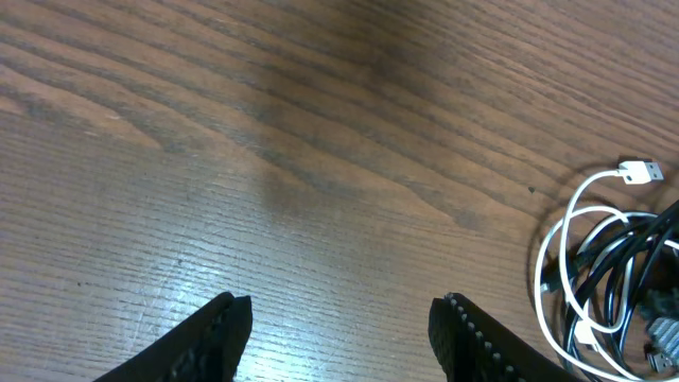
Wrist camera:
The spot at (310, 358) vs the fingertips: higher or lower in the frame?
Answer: In the frame, the spot at (310, 358) appears lower than the fingertips.
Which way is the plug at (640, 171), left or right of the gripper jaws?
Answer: Easy: right.
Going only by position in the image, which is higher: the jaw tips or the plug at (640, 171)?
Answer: The plug at (640, 171) is higher in the image.
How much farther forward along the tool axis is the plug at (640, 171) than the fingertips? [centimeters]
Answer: Around 12.7 centimeters forward.
